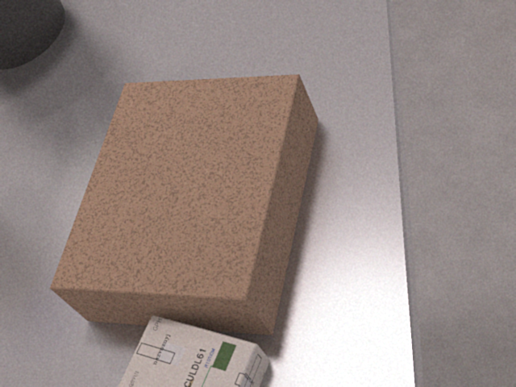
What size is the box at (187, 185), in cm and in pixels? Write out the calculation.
Actual size ≈ 17.2 cm
Edges: (160, 316), (210, 79)
Size in the image = √((210 − 160)² + (316 − 79)²) = 242 px
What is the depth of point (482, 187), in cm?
151.1
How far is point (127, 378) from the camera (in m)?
0.503
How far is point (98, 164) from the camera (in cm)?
57.5
